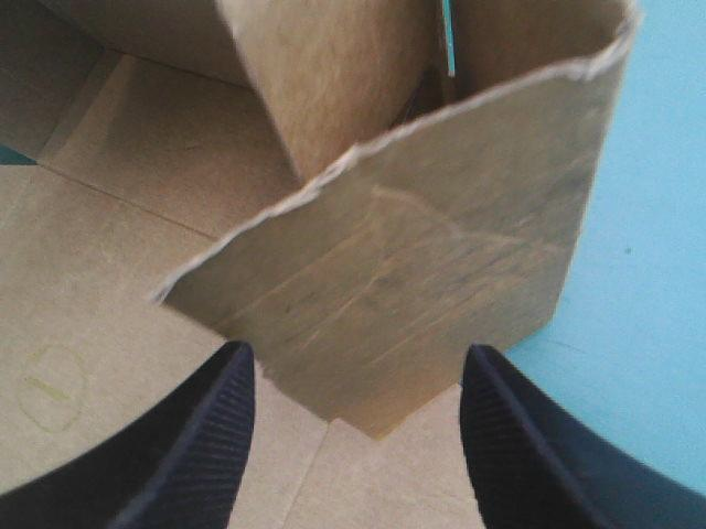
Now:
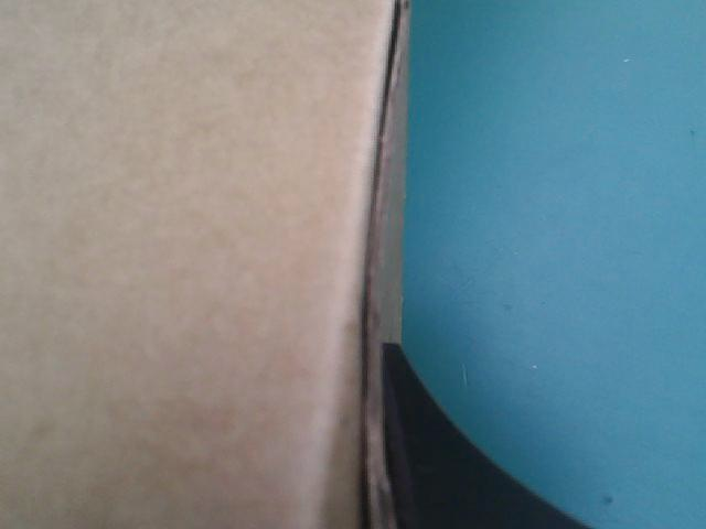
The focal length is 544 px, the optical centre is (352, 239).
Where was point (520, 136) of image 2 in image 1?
out of view
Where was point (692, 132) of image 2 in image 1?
out of view
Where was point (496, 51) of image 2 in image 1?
out of view
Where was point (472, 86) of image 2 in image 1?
out of view
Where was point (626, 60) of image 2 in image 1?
out of view
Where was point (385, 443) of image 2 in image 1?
on the gripper
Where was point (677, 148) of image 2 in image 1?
out of view
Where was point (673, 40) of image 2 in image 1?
out of view
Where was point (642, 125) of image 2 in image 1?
out of view
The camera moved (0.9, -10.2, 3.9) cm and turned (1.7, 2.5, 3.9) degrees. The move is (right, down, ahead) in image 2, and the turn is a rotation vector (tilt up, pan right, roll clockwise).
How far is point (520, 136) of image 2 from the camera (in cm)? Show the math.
In image 1: out of view, so can't triangulate
Estimated depth ≈ 28.2 cm
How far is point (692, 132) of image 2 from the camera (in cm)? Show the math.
In image 1: out of view, so can't triangulate
Estimated depth ≈ 26.1 cm
